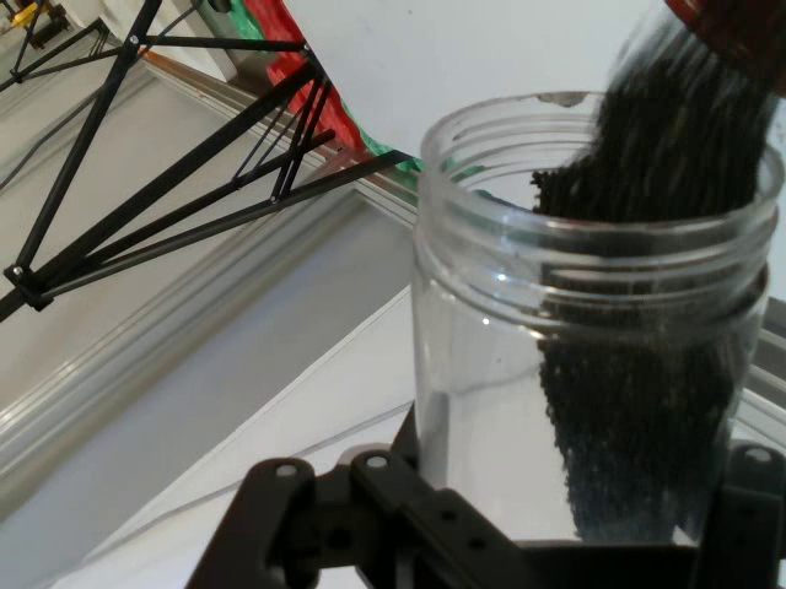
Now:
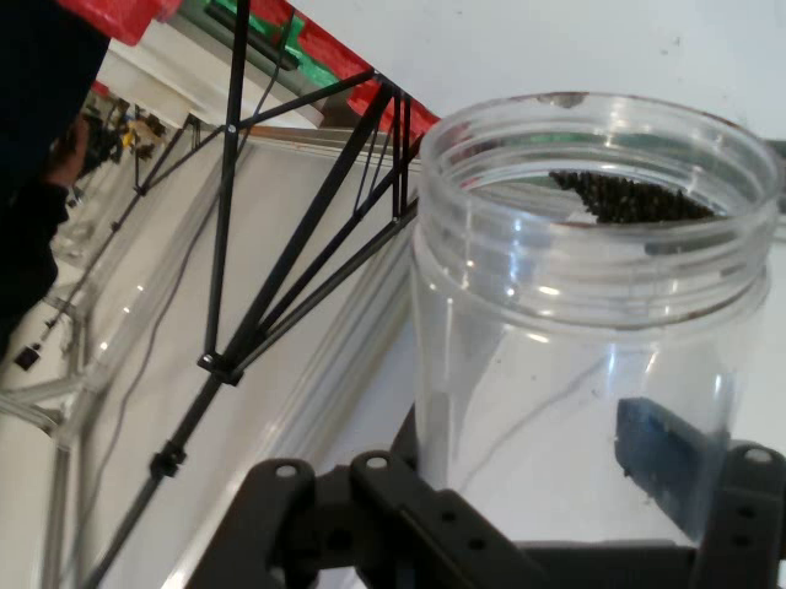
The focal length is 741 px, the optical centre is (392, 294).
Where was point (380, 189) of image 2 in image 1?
[268, 167]
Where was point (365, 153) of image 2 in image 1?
[263, 126]
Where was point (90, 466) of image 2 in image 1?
out of view
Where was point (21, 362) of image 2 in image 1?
out of view
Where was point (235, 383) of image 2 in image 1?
[39, 308]
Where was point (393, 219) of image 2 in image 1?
[271, 198]
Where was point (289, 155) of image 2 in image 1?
[188, 100]
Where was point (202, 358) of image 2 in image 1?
[11, 269]
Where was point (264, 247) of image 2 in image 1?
[128, 182]
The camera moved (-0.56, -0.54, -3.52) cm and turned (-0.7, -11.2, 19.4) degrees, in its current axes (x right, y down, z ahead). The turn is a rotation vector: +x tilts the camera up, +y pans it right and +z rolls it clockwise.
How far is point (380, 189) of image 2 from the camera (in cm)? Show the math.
Match in image 1: (268, 167)
Lens distortion: small
Without the rotation = (268, 167) rotated by (0.7, 11.2, -19.4) degrees = (375, 184)
Shift in x = 375 - 380 = -5 px, too small to triangulate
Estimated depth ≈ 111.4 cm
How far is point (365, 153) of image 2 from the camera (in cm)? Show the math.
Match in image 1: (263, 126)
Lens distortion: small
Without the rotation = (263, 126) rotated by (0.7, 11.2, -19.4) degrees = (357, 148)
Shift in x = 357 - 365 = -8 px, too small to triangulate
Estimated depth ≈ 151.4 cm
